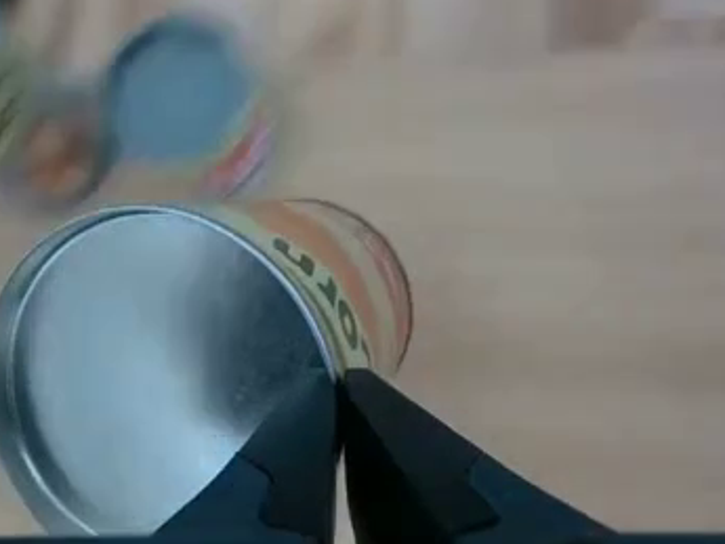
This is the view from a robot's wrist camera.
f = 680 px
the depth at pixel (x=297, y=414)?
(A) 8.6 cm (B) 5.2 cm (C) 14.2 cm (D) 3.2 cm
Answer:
A
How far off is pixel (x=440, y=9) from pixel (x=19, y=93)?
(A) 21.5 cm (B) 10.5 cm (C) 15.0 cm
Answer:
A
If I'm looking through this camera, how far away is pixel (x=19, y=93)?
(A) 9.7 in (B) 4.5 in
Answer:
A
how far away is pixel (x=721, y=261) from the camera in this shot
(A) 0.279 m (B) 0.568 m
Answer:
A
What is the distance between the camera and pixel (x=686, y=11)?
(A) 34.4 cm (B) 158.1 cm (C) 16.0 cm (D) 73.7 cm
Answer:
A
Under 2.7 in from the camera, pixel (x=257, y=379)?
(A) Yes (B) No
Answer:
B
